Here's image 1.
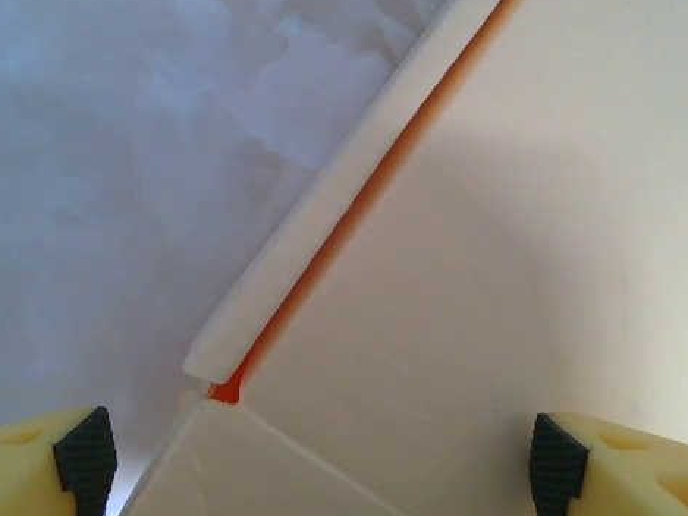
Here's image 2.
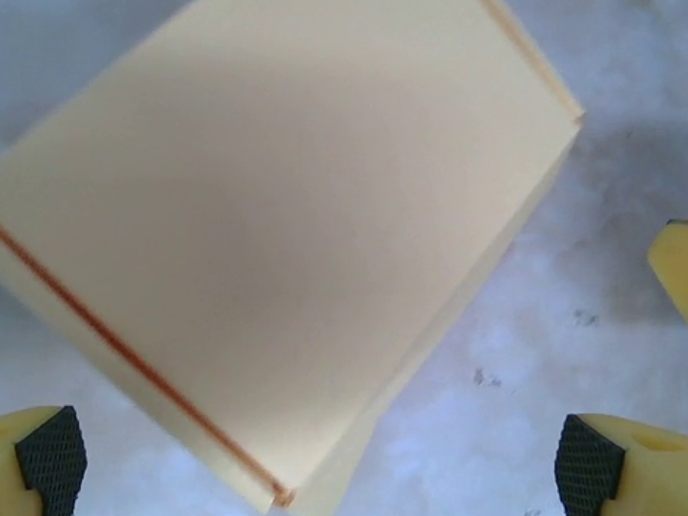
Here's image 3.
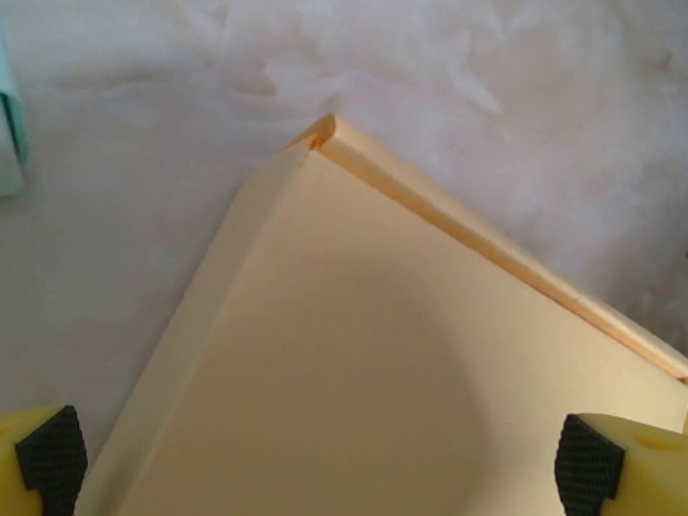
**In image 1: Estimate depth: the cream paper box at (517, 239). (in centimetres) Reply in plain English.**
9.6 centimetres from the camera.

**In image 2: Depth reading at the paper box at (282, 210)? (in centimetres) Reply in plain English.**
Close to 14.0 centimetres.

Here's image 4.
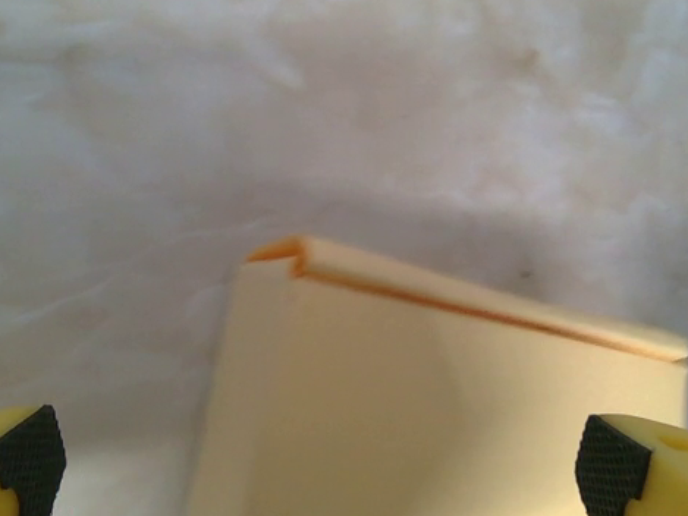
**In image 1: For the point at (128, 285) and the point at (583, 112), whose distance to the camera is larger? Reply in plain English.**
My answer is the point at (128, 285).

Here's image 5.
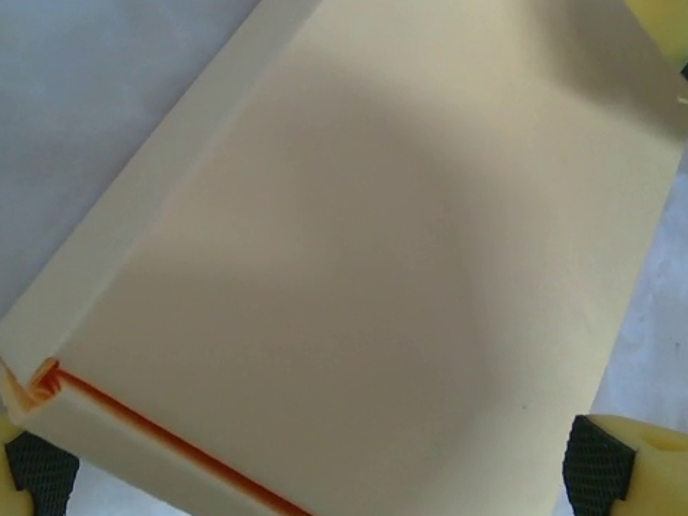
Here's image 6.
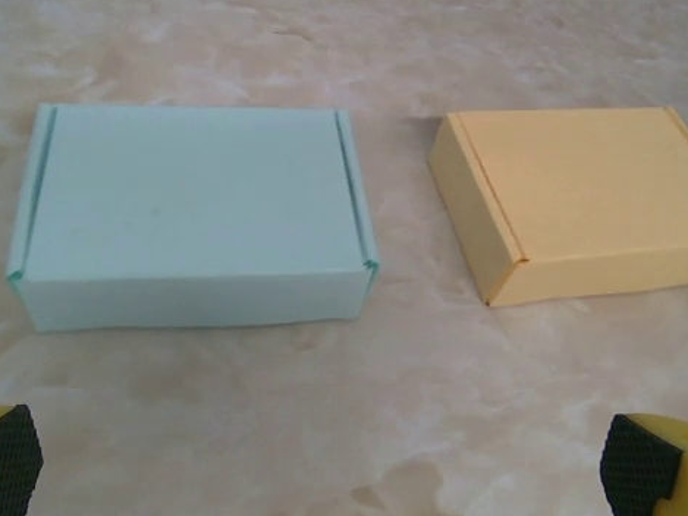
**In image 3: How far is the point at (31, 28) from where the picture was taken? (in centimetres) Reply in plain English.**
Around 11.9 centimetres.

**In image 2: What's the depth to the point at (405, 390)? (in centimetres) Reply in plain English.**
Maybe 19.9 centimetres.

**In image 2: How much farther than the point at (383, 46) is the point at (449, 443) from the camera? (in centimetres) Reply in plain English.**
Looks like 5.1 centimetres.

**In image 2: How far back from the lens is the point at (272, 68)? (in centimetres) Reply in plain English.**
Depth: 14.1 centimetres.

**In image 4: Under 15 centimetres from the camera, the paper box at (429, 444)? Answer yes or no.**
yes

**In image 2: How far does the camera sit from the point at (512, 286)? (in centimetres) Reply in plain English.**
About 22.3 centimetres.

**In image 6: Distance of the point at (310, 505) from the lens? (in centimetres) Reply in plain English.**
Looks like 23.6 centimetres.

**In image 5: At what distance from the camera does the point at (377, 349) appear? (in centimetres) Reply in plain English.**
Maybe 10.0 centimetres.

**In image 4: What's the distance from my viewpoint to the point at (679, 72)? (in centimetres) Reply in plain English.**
Somewhere near 21.6 centimetres.

